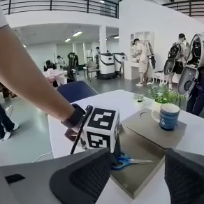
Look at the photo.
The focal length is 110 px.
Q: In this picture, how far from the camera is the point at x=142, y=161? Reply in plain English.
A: Seen from the camera, the point at x=142, y=161 lies at a depth of 0.30 m.
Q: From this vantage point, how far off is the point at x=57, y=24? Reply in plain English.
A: The point at x=57, y=24 appears at a camera distance of 3.61 m.
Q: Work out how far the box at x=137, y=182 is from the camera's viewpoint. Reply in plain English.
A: The depth at the box at x=137, y=182 is 0.25 m.
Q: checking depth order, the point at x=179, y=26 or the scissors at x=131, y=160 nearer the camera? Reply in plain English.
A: In the depth comparison of the point at x=179, y=26 and the scissors at x=131, y=160, the closer one is the scissors at x=131, y=160.
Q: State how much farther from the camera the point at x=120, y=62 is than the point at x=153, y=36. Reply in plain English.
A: The point at x=120, y=62 is farther from the camera than the point at x=153, y=36 by 1.30 m.
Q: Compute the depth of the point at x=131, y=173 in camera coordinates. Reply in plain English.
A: The distance from the camera to the point at x=131, y=173 is 0.28 m.
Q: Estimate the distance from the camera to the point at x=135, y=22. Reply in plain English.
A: From the lens, the point at x=135, y=22 is about 3.55 m away.
